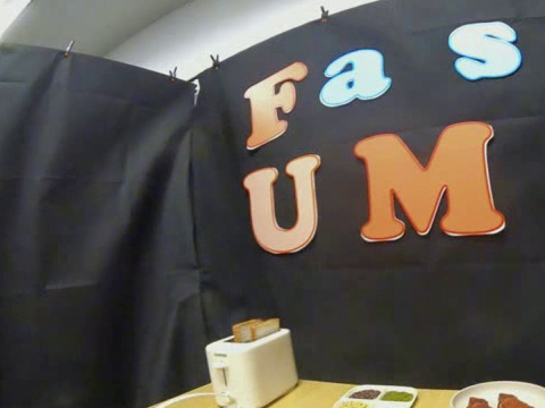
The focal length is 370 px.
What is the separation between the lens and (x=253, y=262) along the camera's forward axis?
1086 millimetres

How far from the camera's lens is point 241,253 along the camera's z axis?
1125 millimetres

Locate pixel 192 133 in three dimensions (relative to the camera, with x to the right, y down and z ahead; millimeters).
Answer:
(-320, -328, 1423)

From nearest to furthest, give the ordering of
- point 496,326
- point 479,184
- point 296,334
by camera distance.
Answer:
point 496,326, point 479,184, point 296,334

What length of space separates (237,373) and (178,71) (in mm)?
1585

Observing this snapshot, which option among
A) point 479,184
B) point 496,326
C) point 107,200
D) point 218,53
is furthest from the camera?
point 218,53

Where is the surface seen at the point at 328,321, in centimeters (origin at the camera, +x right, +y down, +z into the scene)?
(13.7, 33.8, 88.6)

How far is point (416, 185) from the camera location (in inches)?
31.76

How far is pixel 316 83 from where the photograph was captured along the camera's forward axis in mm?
1082

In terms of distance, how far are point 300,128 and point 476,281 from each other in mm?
685

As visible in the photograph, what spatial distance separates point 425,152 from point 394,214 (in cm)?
18.6

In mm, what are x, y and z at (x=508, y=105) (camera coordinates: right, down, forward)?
(501, -295, 705)

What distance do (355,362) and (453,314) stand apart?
289 millimetres

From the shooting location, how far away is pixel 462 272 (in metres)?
0.70

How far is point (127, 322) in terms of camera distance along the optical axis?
104.3cm

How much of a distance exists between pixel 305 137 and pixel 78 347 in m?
0.94

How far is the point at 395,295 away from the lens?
785 millimetres

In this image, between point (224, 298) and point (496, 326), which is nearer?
point (496, 326)

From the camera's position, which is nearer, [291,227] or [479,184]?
[479,184]

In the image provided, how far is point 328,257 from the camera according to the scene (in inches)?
36.24

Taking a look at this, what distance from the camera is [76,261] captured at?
1.00m

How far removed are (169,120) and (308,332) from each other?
1036 millimetres

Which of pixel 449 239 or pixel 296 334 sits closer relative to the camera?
pixel 449 239
